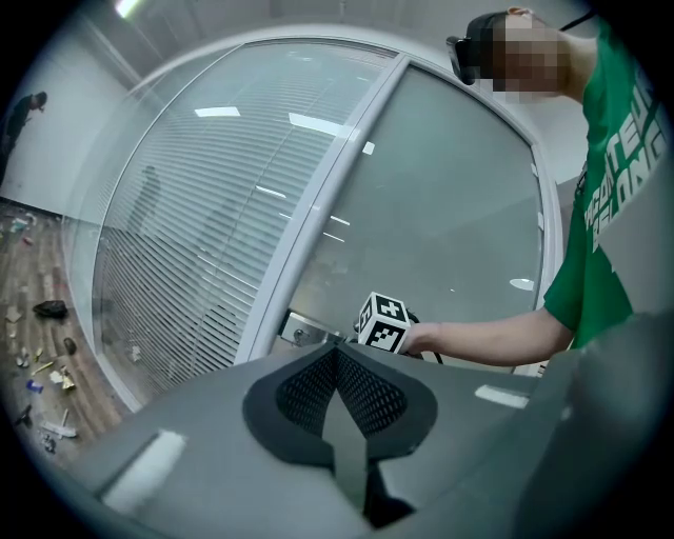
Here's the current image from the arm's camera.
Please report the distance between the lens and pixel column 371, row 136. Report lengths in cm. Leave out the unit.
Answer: 39.0
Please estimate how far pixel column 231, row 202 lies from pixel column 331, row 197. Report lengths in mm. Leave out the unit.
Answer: 264
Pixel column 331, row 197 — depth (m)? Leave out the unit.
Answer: 0.339
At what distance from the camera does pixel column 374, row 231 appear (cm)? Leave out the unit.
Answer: 37.6
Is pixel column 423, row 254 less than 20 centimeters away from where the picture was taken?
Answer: No
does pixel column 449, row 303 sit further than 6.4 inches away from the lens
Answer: Yes
